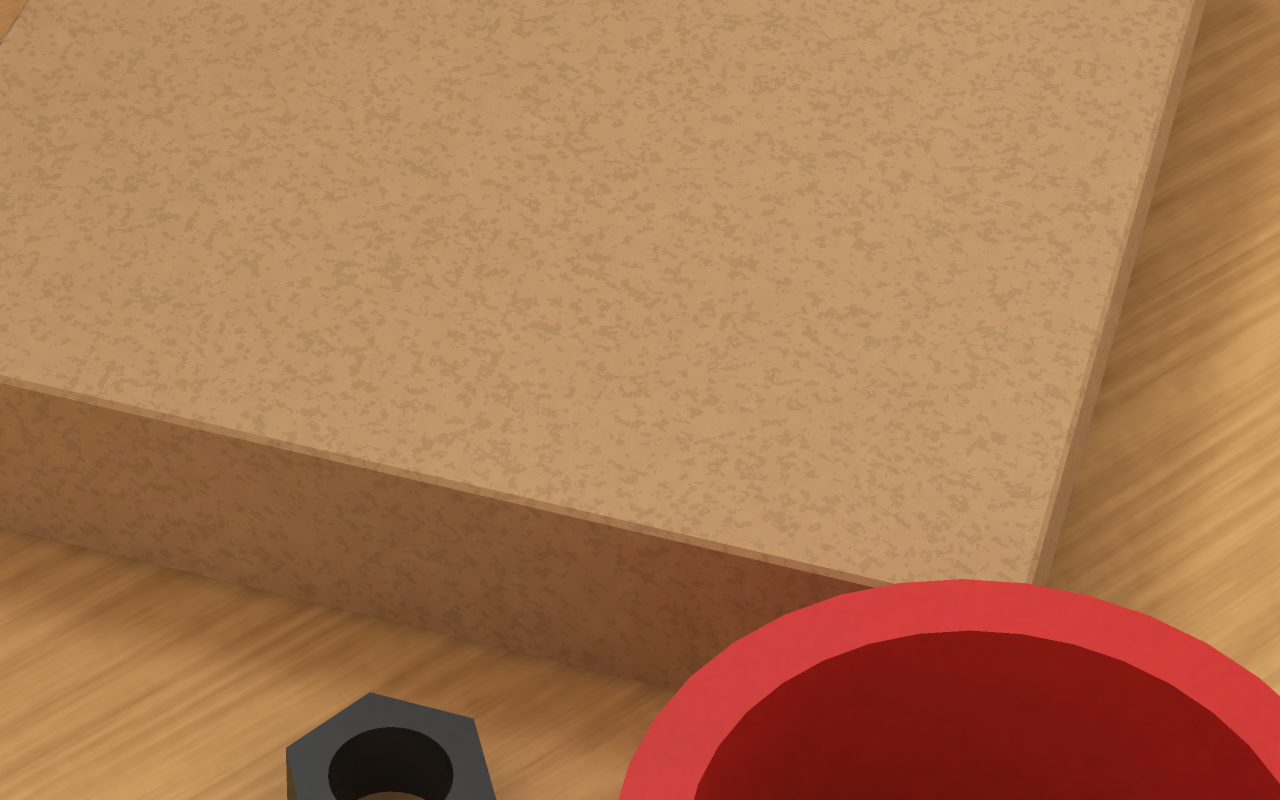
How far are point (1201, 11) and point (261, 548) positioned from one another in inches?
7.91

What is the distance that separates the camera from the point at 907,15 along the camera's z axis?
0.592m

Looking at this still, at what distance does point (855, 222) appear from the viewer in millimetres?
557

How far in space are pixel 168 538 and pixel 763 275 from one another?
9.4 cm

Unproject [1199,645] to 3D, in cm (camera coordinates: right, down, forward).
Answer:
(7.1, 3.1, 47.8)

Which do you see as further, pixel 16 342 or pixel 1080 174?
pixel 1080 174

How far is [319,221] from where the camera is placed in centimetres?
55.2

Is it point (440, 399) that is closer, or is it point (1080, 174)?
point (440, 399)

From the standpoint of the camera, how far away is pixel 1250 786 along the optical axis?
18.48 inches

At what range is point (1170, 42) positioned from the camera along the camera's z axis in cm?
59.1

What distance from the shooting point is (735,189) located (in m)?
0.561

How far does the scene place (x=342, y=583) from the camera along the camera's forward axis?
53.5 centimetres

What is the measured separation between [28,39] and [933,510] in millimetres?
164

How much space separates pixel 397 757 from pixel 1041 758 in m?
0.087

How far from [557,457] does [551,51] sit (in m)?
0.088

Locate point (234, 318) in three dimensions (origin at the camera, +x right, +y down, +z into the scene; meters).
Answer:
(-0.058, -0.012, 0.536)

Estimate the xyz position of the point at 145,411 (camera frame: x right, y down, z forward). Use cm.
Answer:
(-6.8, 0.2, 52.3)

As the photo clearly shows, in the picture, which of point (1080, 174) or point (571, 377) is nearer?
point (571, 377)

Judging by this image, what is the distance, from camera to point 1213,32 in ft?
2.111

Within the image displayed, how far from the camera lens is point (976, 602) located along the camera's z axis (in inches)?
18.96

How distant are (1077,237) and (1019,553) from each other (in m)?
0.066
